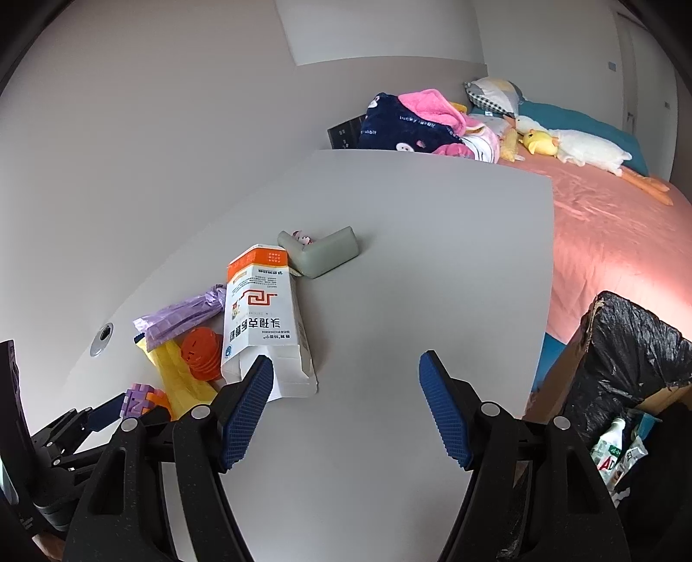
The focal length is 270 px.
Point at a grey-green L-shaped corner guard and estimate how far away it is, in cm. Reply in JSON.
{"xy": [325, 251], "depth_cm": 23.5}
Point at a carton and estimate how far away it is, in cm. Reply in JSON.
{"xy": [264, 320], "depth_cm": 18.2}
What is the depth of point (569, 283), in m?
0.608
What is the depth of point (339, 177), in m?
0.407
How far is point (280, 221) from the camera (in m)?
0.345
